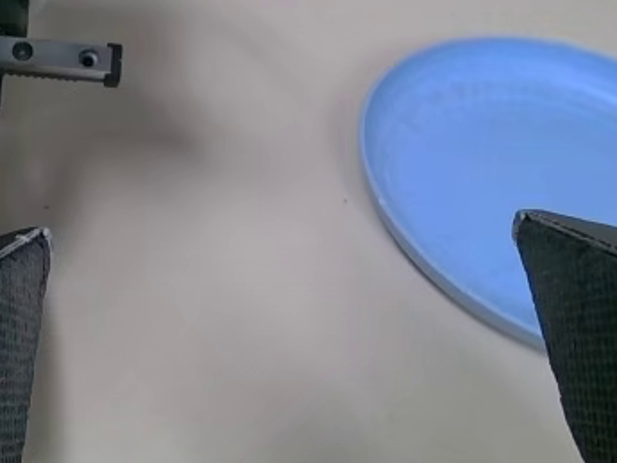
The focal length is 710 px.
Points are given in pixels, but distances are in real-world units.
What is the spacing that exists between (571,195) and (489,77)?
0.079 meters

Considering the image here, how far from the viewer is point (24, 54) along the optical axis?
0.197 meters

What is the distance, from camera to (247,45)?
376 mm

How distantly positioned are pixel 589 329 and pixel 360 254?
20.2 centimetres

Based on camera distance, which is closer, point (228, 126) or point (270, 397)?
point (270, 397)

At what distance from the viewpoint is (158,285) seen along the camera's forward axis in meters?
0.262

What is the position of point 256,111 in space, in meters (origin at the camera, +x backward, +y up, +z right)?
(-0.340, 0.058, -0.025)

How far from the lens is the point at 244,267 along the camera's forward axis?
0.275 metres

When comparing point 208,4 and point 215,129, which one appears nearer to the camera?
point 215,129

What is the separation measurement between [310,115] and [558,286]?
258mm

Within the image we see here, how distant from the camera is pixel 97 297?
25.3cm

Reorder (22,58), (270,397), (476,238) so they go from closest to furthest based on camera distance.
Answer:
(22,58)
(270,397)
(476,238)

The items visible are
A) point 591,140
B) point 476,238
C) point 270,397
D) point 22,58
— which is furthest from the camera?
point 591,140

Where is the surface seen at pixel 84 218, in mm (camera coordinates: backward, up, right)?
(-275, 5, -89)

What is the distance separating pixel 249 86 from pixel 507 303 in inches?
6.32

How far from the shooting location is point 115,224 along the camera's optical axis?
27.7 centimetres

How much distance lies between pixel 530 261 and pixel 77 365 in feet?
0.568

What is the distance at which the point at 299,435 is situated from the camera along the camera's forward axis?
235 millimetres

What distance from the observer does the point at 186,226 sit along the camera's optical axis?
0.284m

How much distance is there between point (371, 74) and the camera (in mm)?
378

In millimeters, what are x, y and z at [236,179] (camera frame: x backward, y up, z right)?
(-306, 23, -31)

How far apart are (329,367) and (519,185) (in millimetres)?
136
